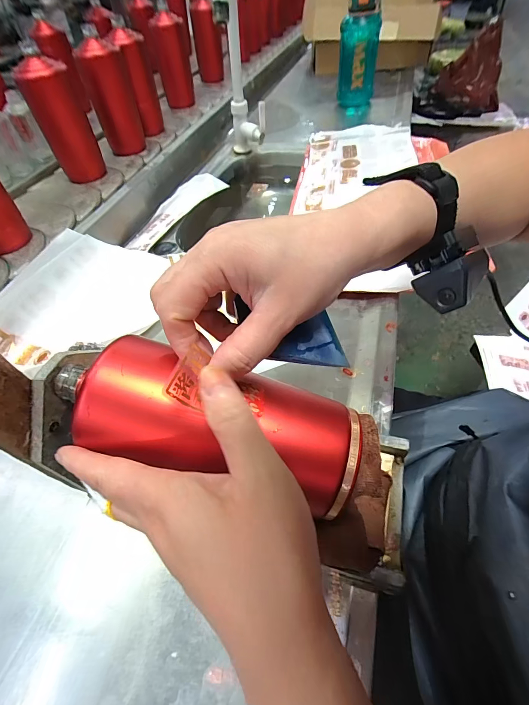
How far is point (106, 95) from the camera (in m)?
0.622
